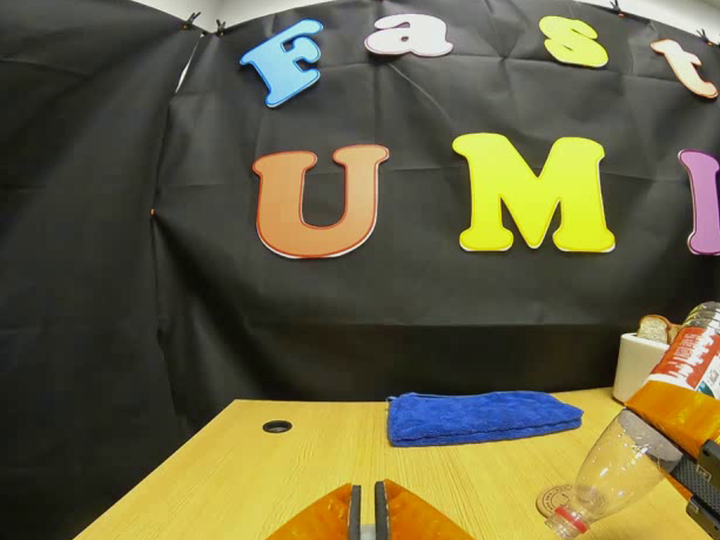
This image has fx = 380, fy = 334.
### The spot at column 134, row 120 or the spot at column 455, row 425, farther from camera?
The spot at column 134, row 120

### Looking at this photo, what's the depth of the white toaster located at column 638, row 363? [centimeters]
55.1 cm

### What's the extra depth of the folded blue cloth located at column 480, row 417 beyond the spot at column 249, row 526? [centimeters]
25.1 cm

### So how far away from us is the spot at column 672, row 222 in this picture? [centimeters]
63.3 cm

### State how much farther from the camera the spot at column 463, row 208 is than the spot at column 222, row 500. [centimeters]
40.5 cm

### Please give distance of the white toaster located at column 638, row 363 from the folded blue cloth located at column 480, row 417. [centimeters]
34.6 cm

### Could you estimate how far the spot at column 197, row 156 is from the camera? [centimeters]
85.1 cm

